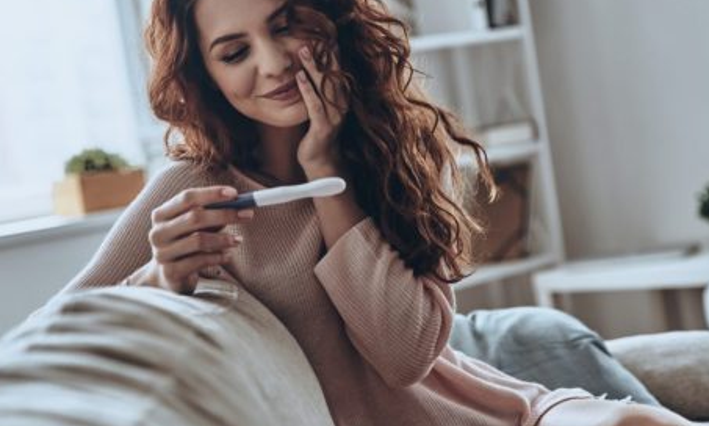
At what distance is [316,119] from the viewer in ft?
5.37

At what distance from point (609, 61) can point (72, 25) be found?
5.31ft

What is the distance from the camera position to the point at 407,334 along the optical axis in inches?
60.3

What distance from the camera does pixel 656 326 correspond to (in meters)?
4.16

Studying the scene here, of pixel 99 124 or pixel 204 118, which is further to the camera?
pixel 99 124

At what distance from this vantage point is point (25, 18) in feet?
12.6

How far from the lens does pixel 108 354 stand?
2.73 ft

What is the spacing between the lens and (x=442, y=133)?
1.83m

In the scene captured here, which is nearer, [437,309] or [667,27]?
[437,309]

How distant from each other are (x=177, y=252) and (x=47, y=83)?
2.61 m

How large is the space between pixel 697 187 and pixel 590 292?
47 centimetres

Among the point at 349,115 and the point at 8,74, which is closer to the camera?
the point at 349,115

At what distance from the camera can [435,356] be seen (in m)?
1.56

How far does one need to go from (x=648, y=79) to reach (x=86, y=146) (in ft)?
5.48

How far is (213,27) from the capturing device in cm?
164

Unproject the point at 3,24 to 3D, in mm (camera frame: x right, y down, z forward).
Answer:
(-948, -510, 3808)

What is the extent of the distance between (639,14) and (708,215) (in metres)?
0.69

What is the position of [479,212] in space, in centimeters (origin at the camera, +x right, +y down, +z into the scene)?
(38, 0, 420)

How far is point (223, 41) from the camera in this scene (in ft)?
5.38

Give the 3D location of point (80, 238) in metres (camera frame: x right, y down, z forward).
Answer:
(-0.69, 0.06, 3.54)

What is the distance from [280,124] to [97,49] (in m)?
2.41
